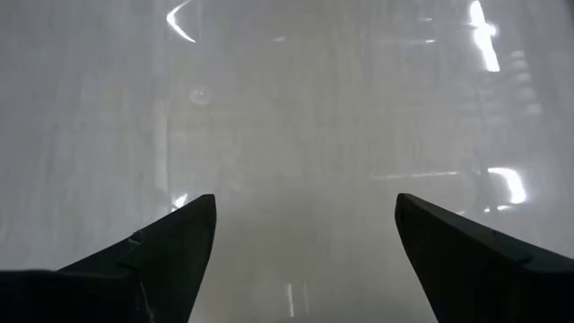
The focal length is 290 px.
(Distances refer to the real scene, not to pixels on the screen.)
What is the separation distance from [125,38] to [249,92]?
0.105 meters

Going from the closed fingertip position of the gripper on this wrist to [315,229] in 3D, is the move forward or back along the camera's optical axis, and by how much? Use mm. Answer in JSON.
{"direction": "forward", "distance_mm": 111}

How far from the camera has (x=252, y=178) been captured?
220 mm

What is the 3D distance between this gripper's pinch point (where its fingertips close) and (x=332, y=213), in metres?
0.121

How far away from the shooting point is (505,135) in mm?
274

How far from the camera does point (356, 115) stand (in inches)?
9.78

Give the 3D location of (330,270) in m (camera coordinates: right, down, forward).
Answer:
(0.033, 0.081, 0.215)

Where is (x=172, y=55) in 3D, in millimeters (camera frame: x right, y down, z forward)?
(-89, -83, 230)

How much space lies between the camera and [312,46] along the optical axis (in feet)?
0.839

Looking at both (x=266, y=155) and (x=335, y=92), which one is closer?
(x=266, y=155)

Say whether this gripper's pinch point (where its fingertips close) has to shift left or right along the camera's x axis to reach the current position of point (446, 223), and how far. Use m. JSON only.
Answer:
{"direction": "right", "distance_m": 0.034}

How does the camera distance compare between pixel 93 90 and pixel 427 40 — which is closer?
pixel 93 90

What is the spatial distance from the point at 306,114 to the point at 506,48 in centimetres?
23.4

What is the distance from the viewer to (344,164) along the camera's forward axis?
0.236 m

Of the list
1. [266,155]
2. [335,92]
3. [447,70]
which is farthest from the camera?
[447,70]

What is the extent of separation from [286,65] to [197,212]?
7.36 inches

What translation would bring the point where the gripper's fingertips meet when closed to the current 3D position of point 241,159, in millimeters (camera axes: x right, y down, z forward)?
(-44, -20, 112)

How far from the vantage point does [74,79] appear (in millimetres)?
211

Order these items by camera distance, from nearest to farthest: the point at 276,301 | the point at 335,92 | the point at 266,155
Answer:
the point at 276,301 < the point at 266,155 < the point at 335,92

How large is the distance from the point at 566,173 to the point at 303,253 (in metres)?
0.270

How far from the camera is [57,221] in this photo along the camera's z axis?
0.189 meters

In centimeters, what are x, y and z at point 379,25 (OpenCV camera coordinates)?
(8.9, -12.8, 27.5)

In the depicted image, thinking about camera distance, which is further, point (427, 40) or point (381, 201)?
point (427, 40)

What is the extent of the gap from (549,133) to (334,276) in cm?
26.0

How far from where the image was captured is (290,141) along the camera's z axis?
23.2cm

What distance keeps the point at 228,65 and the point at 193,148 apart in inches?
2.94

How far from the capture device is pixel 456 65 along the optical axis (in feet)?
0.923
